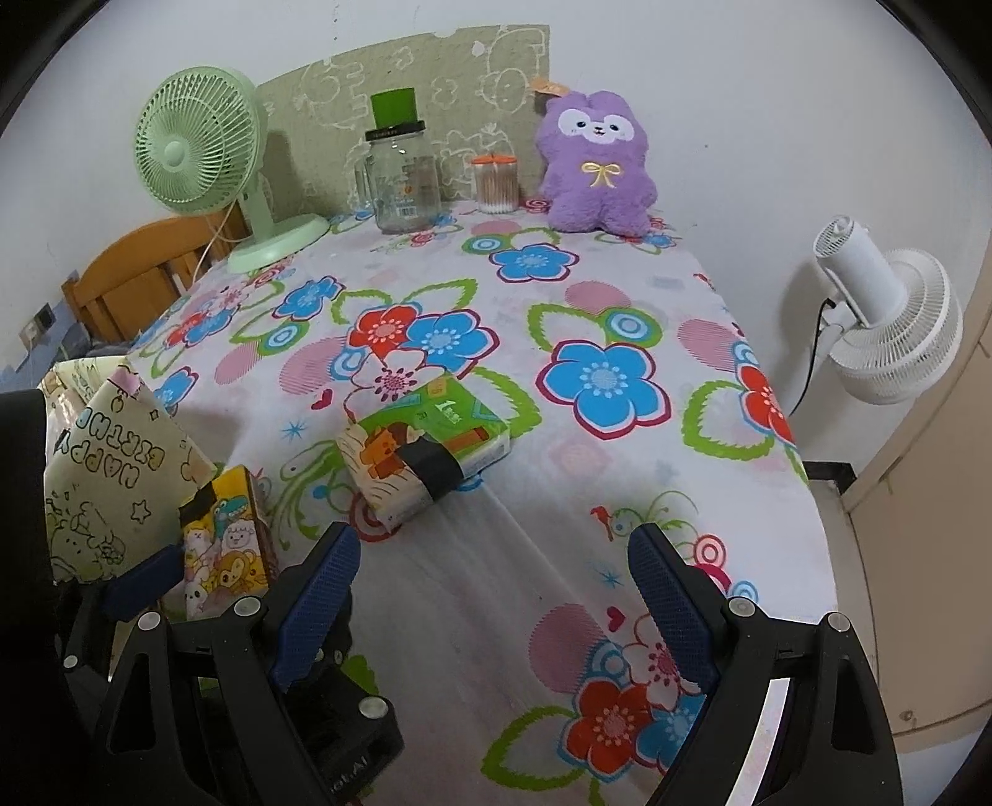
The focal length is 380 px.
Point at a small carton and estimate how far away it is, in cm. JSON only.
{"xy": [411, 451], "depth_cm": 16.7}
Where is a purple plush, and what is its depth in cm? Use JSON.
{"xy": [590, 141], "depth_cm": 33.2}
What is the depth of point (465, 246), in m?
0.37
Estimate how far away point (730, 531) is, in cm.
15.2
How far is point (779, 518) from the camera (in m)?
0.15
